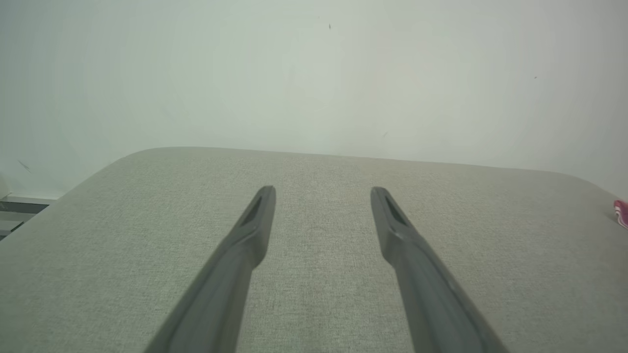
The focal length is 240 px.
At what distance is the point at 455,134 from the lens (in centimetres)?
68.2

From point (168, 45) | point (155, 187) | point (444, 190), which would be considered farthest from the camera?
point (168, 45)

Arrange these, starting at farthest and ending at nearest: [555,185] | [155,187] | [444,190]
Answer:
[555,185] → [444,190] → [155,187]

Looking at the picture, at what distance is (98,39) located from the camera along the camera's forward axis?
0.521 m

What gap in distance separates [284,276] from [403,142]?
1.918 ft

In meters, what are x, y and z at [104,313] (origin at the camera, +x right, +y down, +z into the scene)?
(-0.174, 0.106, 0.184)

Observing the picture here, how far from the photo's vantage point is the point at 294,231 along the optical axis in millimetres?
273

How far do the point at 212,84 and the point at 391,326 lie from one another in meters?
0.630

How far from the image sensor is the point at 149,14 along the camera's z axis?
1.659 feet

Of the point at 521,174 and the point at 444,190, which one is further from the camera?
the point at 521,174

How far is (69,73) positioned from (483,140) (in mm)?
1133

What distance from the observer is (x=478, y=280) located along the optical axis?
239 mm

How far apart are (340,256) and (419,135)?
556 mm

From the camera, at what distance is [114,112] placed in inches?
23.75

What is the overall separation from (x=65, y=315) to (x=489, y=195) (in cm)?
53.5

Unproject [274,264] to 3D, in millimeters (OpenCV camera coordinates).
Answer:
(-40, 79, 235)

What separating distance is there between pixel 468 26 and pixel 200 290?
75.1cm

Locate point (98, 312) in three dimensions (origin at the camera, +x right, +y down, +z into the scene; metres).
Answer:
(-0.180, 0.106, 0.184)

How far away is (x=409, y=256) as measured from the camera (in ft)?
0.236

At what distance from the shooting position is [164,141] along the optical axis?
2.135 feet

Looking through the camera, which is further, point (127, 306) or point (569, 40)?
point (569, 40)

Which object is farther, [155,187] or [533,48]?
[533,48]

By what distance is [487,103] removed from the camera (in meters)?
0.641
